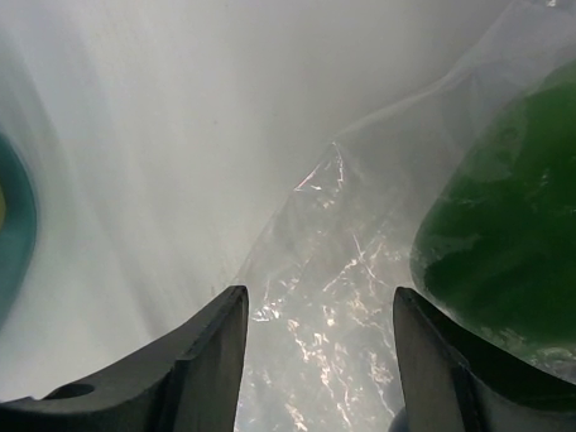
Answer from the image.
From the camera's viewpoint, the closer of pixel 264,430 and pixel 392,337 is pixel 392,337.
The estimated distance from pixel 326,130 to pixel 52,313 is 7 in.
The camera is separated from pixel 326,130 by 8 in.
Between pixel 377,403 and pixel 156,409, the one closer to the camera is pixel 156,409.
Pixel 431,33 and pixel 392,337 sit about 5 in from each other.
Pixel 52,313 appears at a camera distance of 11 in.
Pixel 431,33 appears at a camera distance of 7 in.
